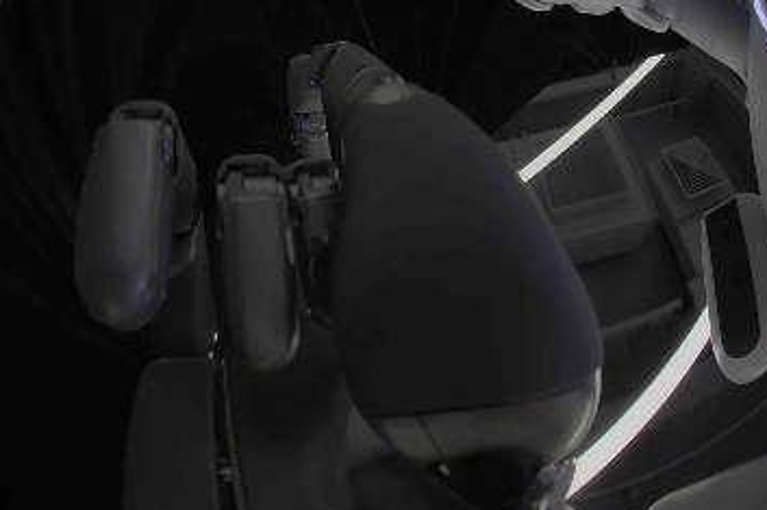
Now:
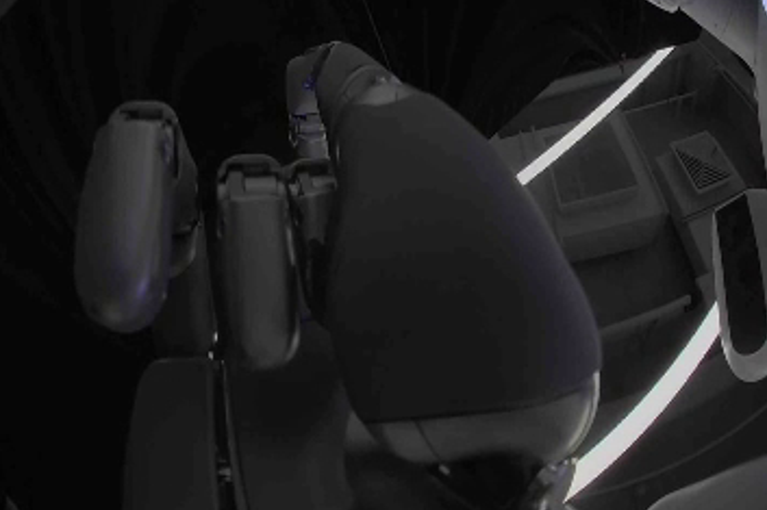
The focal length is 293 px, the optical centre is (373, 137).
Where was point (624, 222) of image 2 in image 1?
[615, 226]
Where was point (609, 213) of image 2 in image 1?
[600, 218]
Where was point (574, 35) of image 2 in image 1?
[566, 44]
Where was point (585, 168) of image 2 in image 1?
[576, 173]
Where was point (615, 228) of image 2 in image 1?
[606, 233]
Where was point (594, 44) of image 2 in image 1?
[586, 53]
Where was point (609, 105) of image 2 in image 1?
[600, 111]
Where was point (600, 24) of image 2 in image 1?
[592, 34]
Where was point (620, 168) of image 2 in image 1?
[611, 173]
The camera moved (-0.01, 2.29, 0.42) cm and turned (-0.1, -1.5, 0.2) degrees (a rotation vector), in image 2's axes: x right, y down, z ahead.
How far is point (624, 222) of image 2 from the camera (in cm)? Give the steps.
In image 1: (615, 226)
Lens distortion: too large to triangulate
Depth ≈ 178.5 cm
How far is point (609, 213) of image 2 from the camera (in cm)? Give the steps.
In image 1: (600, 218)
Lens distortion: too large to triangulate
Depth ≈ 186.5 cm
